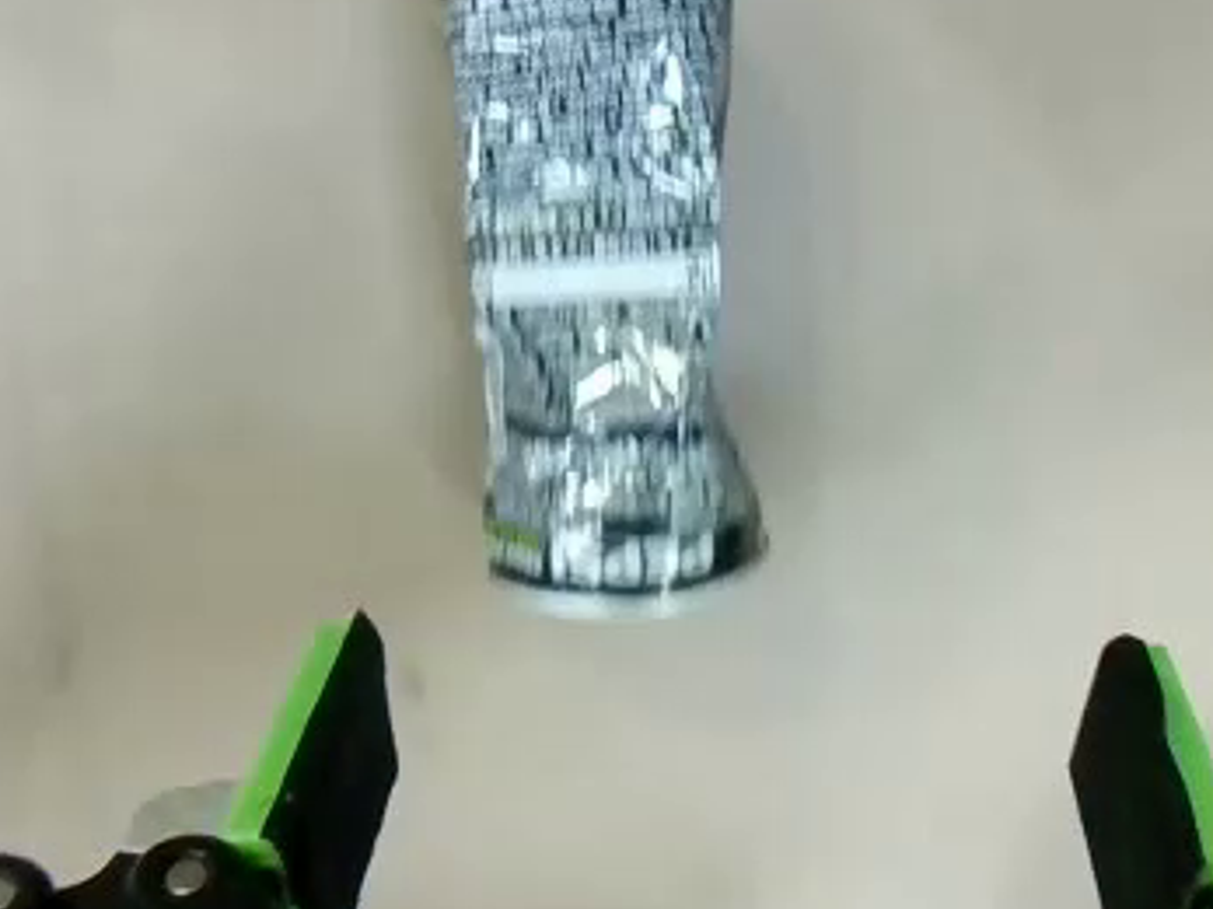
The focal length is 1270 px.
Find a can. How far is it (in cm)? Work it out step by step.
Position in the image: (592, 22)
Endpoints: (470, 260), (718, 247)
Size in the image = sqrt((718 - 470)^2 + (260 - 247)^2) = 248 px
Actual size: about 4.1 cm
Depth = focal length * actual size / size in the image = 1270 * 4.1 / 248 = 21.0 cm
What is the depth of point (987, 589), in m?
0.273
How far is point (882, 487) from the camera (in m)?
0.264
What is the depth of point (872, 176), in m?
0.254
